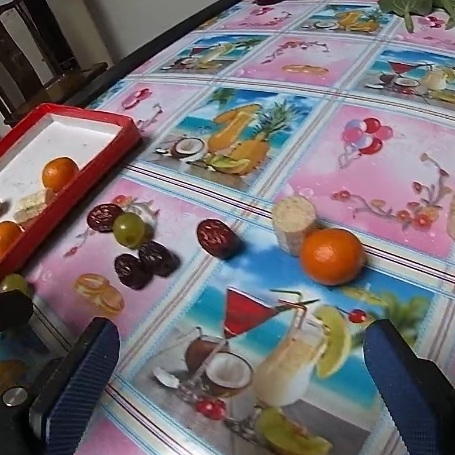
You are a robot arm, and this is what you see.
If the orange at <332, 254> and the green grape at <127, 227> swapped places, on which side of the orange at <332, 254> would the green grape at <127, 227> then be in the image, right or left?

right

Looking at the front of a transparency of this image, is the green grape at <127, 227> on the left or right of the orange at <332, 254>?

left

